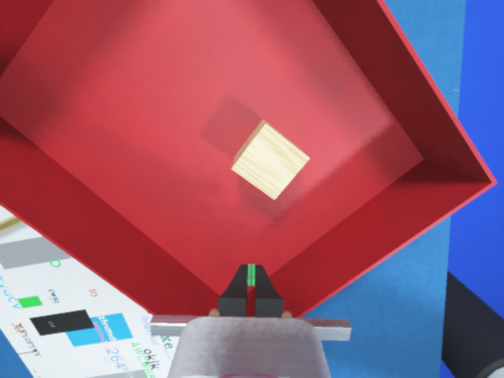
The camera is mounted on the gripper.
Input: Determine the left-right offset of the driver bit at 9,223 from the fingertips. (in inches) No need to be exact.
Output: left 8 inches
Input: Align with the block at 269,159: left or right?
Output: right
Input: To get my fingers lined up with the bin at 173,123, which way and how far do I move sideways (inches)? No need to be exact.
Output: left 2 inches
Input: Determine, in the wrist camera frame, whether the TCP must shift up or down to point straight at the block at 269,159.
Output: up
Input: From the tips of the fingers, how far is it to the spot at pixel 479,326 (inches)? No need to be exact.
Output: 12 inches
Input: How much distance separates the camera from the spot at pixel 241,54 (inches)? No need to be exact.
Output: 7 inches
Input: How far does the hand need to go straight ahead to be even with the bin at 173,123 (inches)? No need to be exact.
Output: 2 inches
